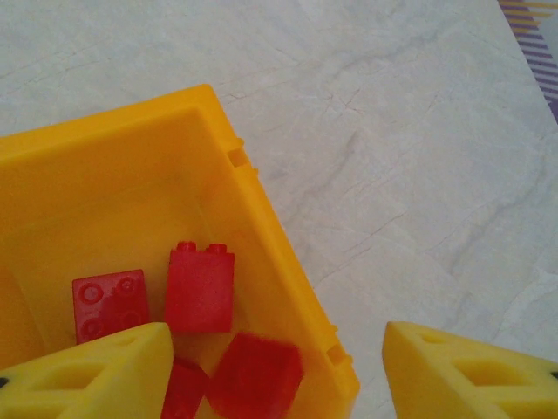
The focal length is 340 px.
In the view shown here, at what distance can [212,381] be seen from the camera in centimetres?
16.1

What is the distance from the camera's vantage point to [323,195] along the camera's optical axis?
0.783 ft

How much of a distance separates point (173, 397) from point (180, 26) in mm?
223

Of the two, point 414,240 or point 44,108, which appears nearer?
point 44,108

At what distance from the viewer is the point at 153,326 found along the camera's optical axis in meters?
0.085

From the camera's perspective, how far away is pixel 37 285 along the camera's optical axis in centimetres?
16.9

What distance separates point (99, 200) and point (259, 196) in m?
0.098

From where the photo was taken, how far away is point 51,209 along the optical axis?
0.165 meters

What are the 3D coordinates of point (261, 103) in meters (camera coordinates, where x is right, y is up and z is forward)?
(-0.008, 0.074, 0.238)

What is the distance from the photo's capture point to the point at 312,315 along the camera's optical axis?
13.5 centimetres

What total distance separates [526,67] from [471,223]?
0.652 ft

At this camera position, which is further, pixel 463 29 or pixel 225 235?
pixel 463 29

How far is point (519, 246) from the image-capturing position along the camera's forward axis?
29.1 cm

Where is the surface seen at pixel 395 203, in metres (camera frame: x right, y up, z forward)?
(0.091, 0.005, 0.257)

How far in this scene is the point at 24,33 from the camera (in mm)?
196

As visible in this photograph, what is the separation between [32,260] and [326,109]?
0.679 ft

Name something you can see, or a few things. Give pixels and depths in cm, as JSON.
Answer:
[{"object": "orange container", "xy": [254, 193], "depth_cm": 13.9}, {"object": "red lego", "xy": [257, 376], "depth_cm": 14.9}]

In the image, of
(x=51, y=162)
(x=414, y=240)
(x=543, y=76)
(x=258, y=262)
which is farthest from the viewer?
(x=543, y=76)
